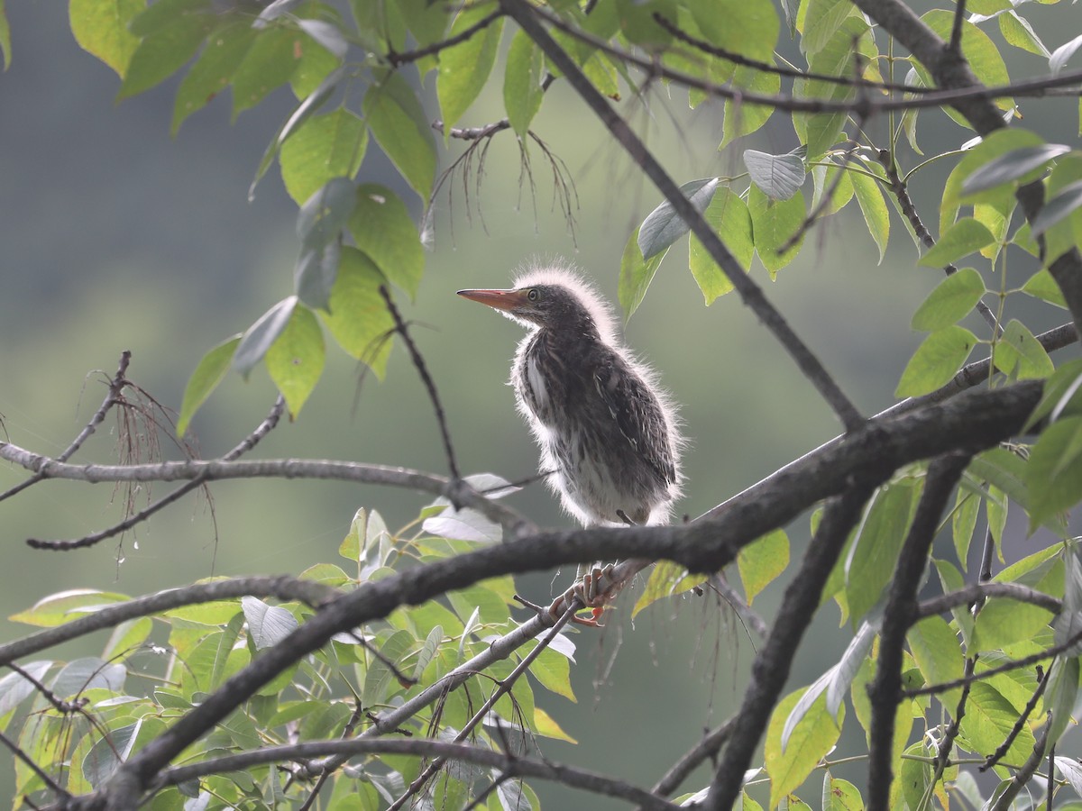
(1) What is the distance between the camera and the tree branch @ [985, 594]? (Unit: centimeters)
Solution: Close to 99.1 centimetres.
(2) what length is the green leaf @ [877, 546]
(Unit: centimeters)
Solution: close to 9.6 centimetres
